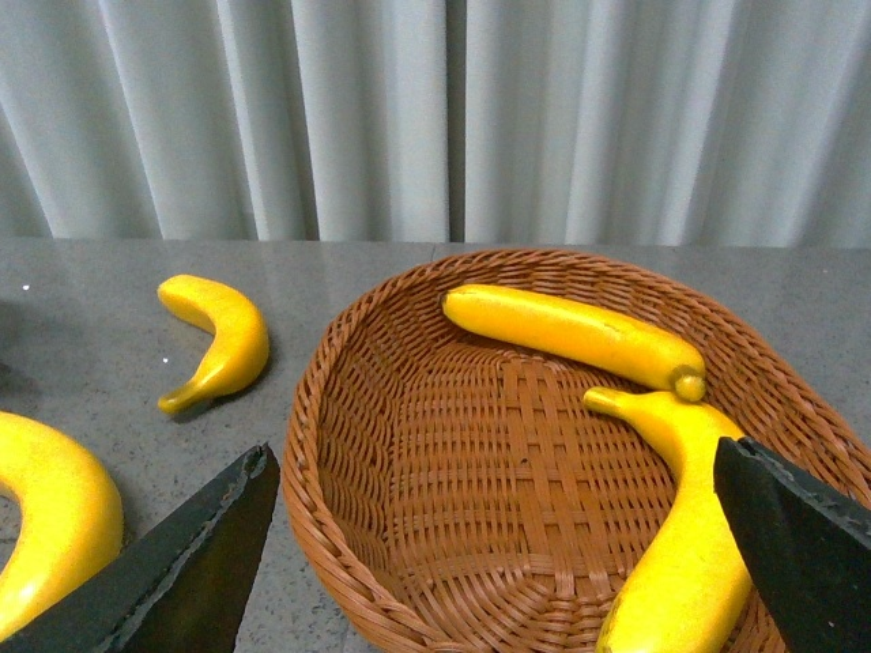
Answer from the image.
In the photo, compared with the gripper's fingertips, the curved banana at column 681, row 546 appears lower.
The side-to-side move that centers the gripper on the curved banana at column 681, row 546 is 0.090 m to the right.
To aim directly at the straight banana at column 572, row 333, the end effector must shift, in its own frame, down.
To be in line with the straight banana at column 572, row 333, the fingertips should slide 0.083 m to the right.
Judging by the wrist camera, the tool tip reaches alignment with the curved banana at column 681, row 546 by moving down.
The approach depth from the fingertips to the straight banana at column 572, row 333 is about 0.242 m.
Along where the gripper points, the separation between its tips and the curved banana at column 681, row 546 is 0.069 m.
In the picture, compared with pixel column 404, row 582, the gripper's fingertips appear higher.
